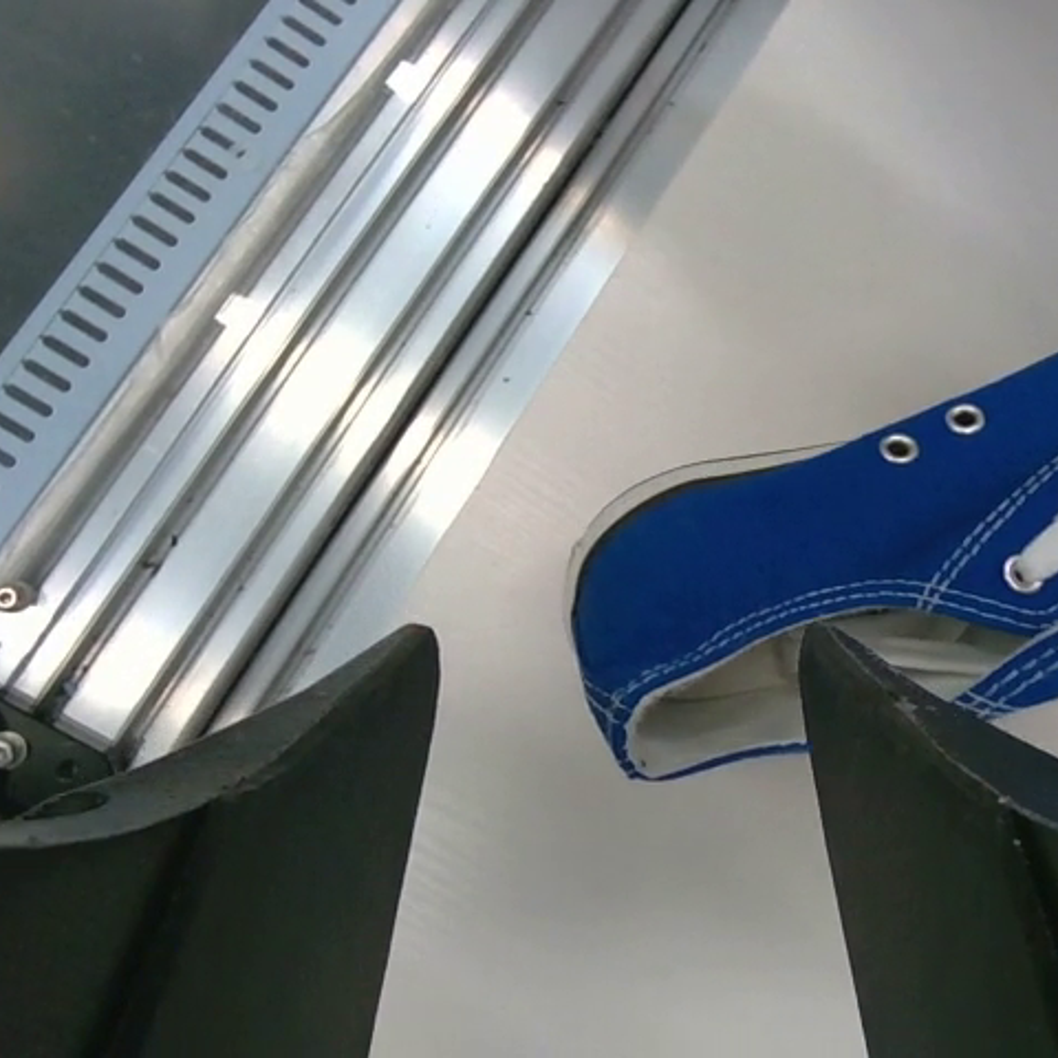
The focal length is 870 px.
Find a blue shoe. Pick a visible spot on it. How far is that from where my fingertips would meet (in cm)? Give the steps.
Where the fingertips would meet: at (615, 653), depth ≈ 14.9 cm
Blue shoe: at (1001, 538), depth ≈ 19.8 cm
Ahead = object depth - fingertip depth = 19.8 - 14.9 = 4.9 cm
Right of the fingertips ≈ 8.7 cm
Down from the fingertips ≈ -2.0 cm
Straight-line distance = √(ahead² + right² + down²) = √(4.9² + 8.7² + (-2.0)²) = 10.2 cm
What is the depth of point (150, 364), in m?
0.32
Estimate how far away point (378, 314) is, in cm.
33.5
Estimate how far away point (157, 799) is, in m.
0.08
